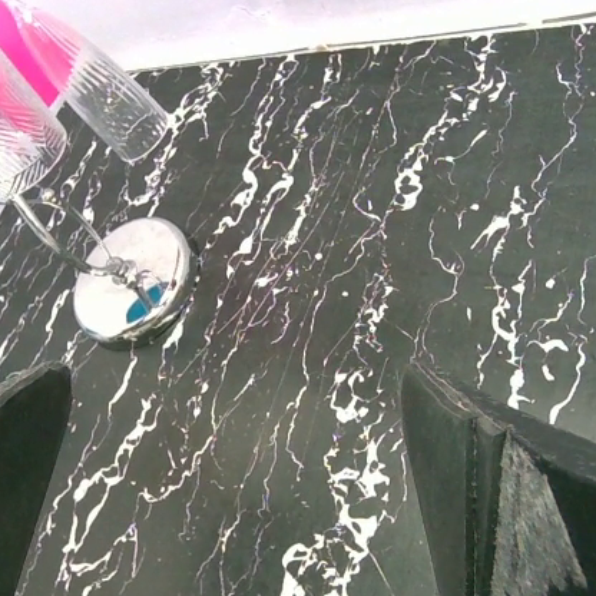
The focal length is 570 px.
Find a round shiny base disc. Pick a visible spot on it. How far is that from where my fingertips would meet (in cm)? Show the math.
Where the fingertips would meet: pixel (233, 372), depth ≈ 14.9 cm
Round shiny base disc: pixel (112, 314), depth ≈ 55.5 cm
Forward = object depth − fingertip depth = 55.5 − 14.9 = 40.6 cm
Right of the fingertips ≈ -14.2 cm
Down from the fingertips ≈ -1.1 cm
Total distance = √(forward² + right² + down²) = √(40.6² + (-14.2)² + (-1.1)²) = 43.0 cm
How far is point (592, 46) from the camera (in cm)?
47.3
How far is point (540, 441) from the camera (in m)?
0.09
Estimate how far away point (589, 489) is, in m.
0.07
